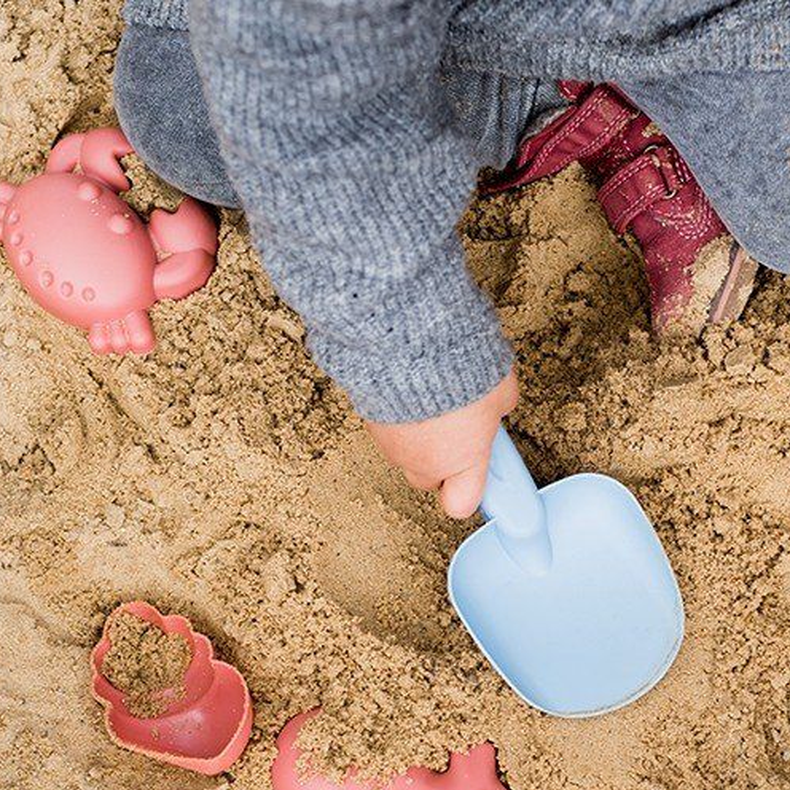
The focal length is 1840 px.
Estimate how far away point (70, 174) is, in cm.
76.9
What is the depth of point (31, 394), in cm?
77.6
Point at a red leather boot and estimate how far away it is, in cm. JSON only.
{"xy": [645, 204], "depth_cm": 77.4}
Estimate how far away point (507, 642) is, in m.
0.76
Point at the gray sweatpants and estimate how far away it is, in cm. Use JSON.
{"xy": [719, 123], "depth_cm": 70.8}
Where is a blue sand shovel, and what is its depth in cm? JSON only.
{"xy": [567, 590], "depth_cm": 76.9}
